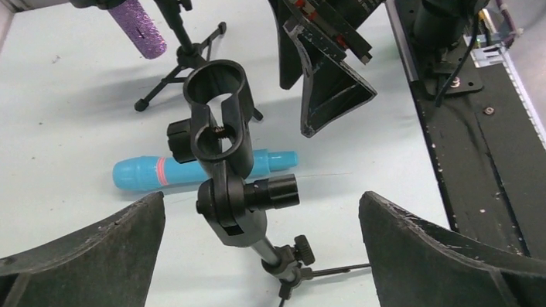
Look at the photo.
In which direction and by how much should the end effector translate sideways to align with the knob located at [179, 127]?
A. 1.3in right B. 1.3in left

B. 1.3in left

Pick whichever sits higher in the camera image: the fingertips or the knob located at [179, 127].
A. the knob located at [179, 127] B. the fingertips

A. the knob located at [179, 127]

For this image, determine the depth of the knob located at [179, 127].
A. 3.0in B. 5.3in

B. 5.3in

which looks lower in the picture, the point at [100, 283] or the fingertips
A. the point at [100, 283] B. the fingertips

A. the point at [100, 283]

